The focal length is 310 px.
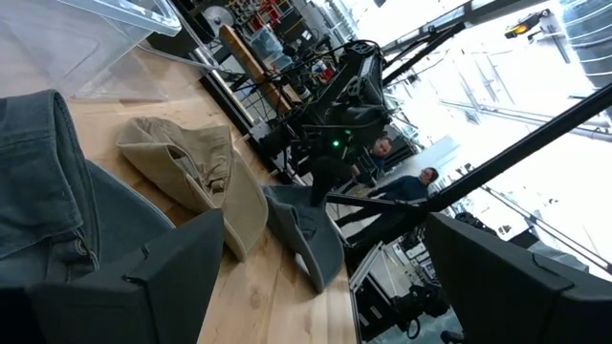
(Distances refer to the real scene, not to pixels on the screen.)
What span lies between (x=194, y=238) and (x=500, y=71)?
4.96m

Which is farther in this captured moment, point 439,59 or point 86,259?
point 439,59

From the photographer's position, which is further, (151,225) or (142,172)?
(142,172)

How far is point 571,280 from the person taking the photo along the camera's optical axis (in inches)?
2.50

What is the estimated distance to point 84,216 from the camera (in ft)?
0.70

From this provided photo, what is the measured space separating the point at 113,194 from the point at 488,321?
0.24m

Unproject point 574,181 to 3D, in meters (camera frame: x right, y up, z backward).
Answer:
(3.011, -0.071, -3.466)

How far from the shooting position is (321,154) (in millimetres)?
583

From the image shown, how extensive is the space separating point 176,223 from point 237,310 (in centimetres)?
11.2

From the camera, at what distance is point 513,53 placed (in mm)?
3692

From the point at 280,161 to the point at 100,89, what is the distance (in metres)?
0.50

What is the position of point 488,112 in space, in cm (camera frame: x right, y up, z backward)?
(257.1, 89.6, -439.6)

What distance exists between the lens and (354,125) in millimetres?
553

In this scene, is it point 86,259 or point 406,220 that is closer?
point 86,259

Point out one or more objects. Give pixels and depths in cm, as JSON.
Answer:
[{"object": "blue-grey cap", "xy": [57, 200], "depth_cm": 20.2}]

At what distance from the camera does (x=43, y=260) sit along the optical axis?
0.19 m

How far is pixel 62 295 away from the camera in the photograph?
41 millimetres

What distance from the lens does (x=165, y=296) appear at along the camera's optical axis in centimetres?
6.6
